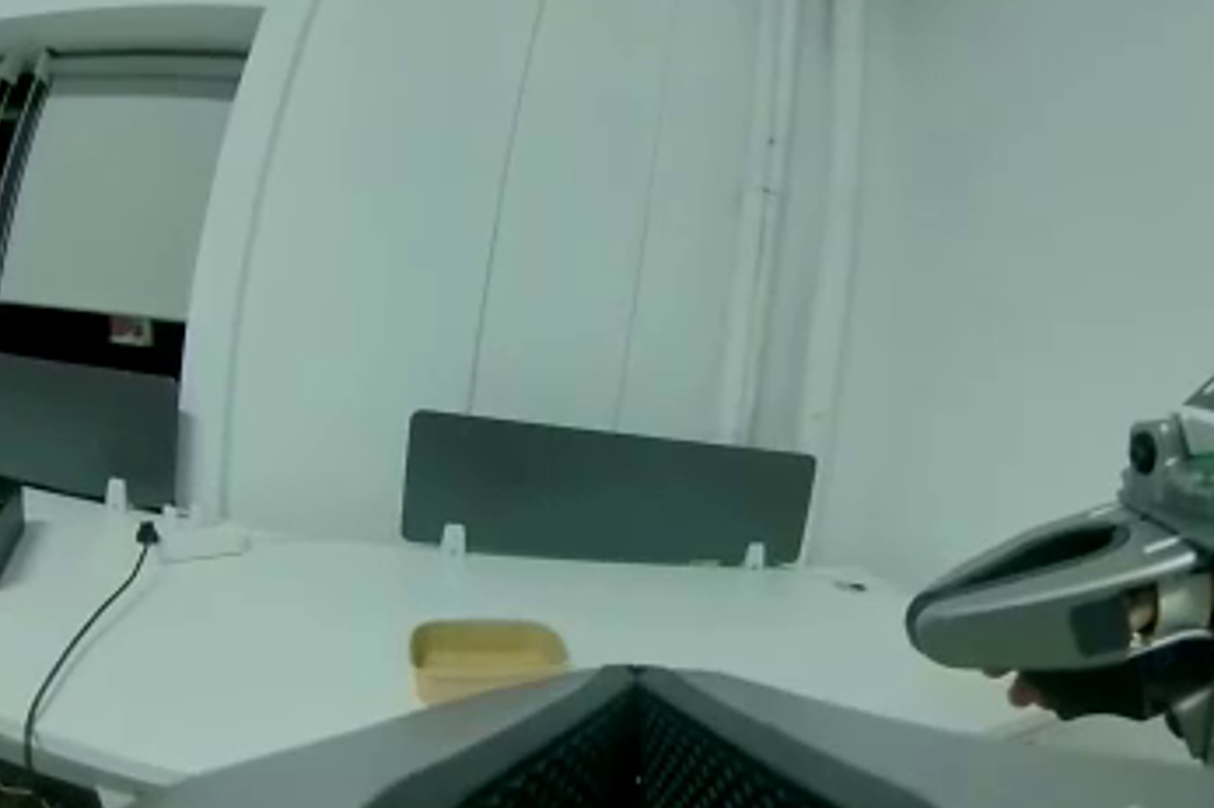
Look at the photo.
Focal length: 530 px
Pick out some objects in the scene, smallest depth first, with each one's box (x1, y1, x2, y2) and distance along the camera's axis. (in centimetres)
1. yellow tray: [409, 619, 570, 703]; 55.4 cm
2. white power strip: [157, 514, 252, 563]; 63.5 cm
3. dark gray desk divider: [402, 413, 815, 563]; 94.1 cm

